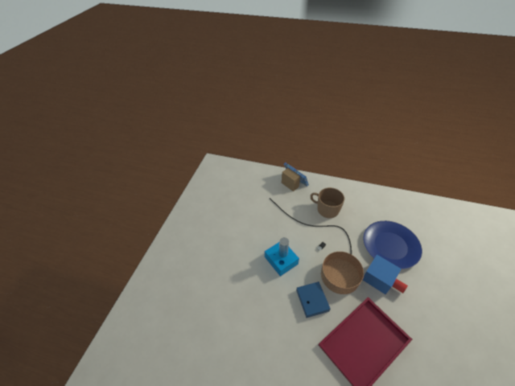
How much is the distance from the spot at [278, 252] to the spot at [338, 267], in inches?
8 inches.

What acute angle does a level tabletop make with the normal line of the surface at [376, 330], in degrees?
90°.

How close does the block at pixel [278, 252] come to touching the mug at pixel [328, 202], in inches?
7 inches.

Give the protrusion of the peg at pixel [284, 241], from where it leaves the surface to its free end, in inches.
3 inches.

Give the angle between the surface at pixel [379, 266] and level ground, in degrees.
0°.

